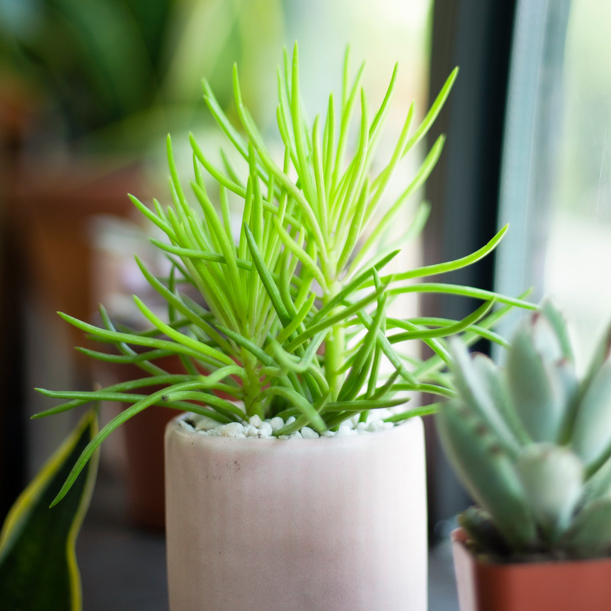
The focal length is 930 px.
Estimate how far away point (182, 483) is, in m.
0.294
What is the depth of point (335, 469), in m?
0.278
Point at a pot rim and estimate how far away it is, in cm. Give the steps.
Position in the image: (275, 441)
Opposite edges: (165, 433), (420, 424)
Size in pixels = √((420 - 165)² + (433 - 424)²) = 255 px
Real size ≈ 7.8 cm
Distance from the camera = focal length × real size / size in pixels = 930 × 7.8 / 255 = 28.4 cm
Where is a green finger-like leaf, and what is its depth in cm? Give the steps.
Position in the image: (108, 430)
Opposite edges: (50, 506), (203, 376)
Size in pixels = √((203 - 50)² + (506 - 376)²) = 201 px
Real size ≈ 6.1 cm
Distance from the camera = focal length × real size / size in pixels = 930 × 6.1 / 201 = 28.2 cm
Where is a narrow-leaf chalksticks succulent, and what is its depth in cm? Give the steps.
Position in the image: (290, 275)
Opposite edges: (59, 498), (455, 69)
Size in pixels = √((455 - 59)² + (498 - 69)²) = 584 px
Real size ≈ 19.5 cm
Distance from the camera = focal length × real size / size in pixels = 930 × 19.5 / 584 = 31.1 cm
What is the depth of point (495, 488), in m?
0.224
